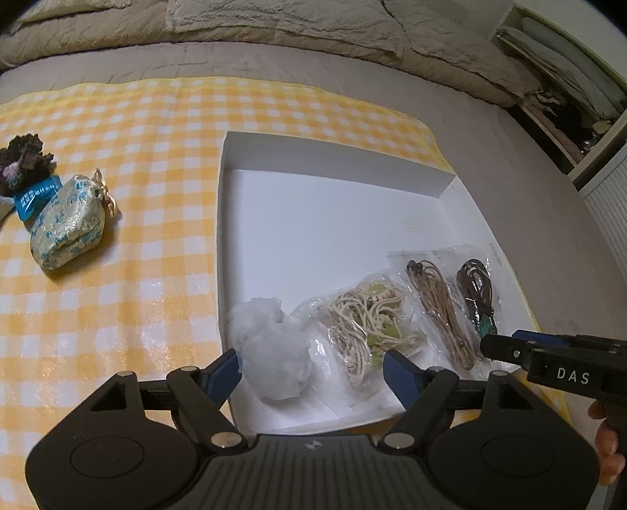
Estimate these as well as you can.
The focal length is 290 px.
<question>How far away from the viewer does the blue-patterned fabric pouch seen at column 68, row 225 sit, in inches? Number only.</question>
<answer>7</answer>
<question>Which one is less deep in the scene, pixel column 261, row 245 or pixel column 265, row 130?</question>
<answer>pixel column 261, row 245</answer>
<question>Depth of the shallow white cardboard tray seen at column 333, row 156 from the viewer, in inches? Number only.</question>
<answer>12</answer>
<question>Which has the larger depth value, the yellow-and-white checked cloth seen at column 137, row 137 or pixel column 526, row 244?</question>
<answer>pixel column 526, row 244</answer>
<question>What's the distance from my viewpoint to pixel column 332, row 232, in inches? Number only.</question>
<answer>11</answer>
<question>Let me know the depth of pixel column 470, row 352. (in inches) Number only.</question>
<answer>10</answer>
